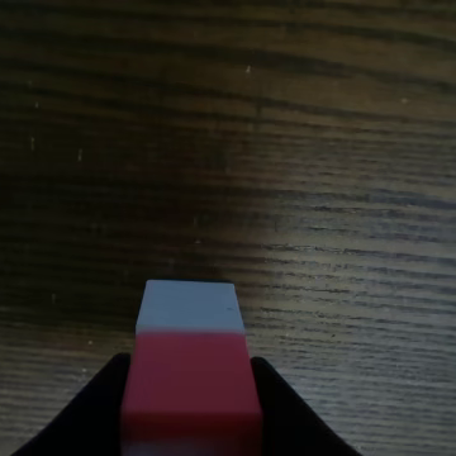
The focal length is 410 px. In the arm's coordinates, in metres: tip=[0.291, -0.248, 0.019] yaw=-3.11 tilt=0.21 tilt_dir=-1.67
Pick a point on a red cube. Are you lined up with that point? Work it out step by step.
Red cube: pixel (184, 395)
Spot straight below the gripper: (185, 322)
Gap right in the image ~ -0.002 m
Gap up in the image ~ 0.014 m (as if seen from straight overhead; perspective puts the point's pixel below the landing spot)
Image right, in the arm's axes = (cos(yaw), sin(yaw)) = (cos(-3.11), sin(-3.11)) = (-1.000, -0.032)
Image up, in the arm's axes = (-sin(yaw), cos(yaw)) = (0.032, -1.000)
Move = gap right * image right + gap up * image up = -0.002 * (-1.000, -0.032) + 0.014 * (0.032, -1.000) = (0.002, -0.014) m
New position = tip + move = (0.291, -0.248) + (0.002, -0.014) = (0.293, -0.262) m
Length of the move = sqrt(0.002**2 + (-0.014)**2) = 0.014 m
Lined up (within 0.02 m)? 0.014 < 0.02, so yes
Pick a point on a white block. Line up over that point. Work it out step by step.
White block: pixel (188, 308)
Spot straight below the gripper: (185, 322)
Gap right in the image ~ -0.001 m
Gap up in the image ~ 0.014 m
Image right, in the arm's axes = (cos(yaw), sin(yaw)) = (cos(-3.11), sin(-3.11)) = (-1.000, -0.032)
Image up, in the arm's axes = (-sin(yaw), cos(yaw)) = (0.032, -1.000)
Move = gap right * image right + gap up * image up = -0.001 * (-1.000, -0.032) + 0.014 * (0.032, -1.000) = (0.001, -0.014) m
New position = tip + move = (0.291, -0.248) + (0.001, -0.014) = (0.292, -0.262) m
Length of the move = sqrt(0.001**2 + (-0.014)**2) = 0.014 m
Lined up before moving (within 0.02 m)? 0.014 < 0.02, so yes
